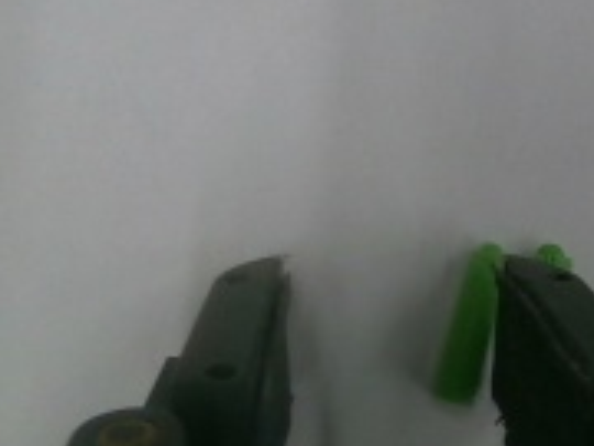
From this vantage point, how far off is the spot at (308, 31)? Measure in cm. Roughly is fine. Approximately 12 cm.
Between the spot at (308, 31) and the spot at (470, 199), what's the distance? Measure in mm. My estimate is 38 mm.
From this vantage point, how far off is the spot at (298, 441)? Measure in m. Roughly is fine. The spot at (298, 441) sits about 0.11 m away.
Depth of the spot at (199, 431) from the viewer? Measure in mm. Around 70 mm.
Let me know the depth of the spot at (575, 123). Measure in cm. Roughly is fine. The depth is 12 cm.
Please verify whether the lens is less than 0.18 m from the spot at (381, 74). Yep
